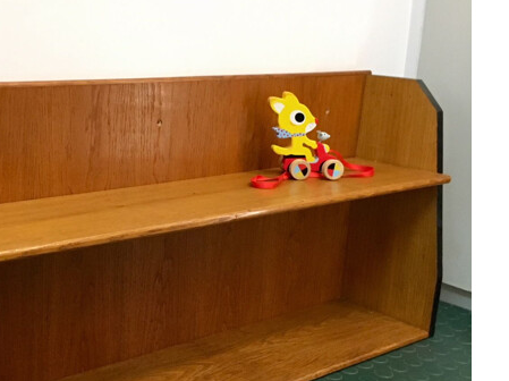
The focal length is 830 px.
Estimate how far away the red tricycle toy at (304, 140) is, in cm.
245.7
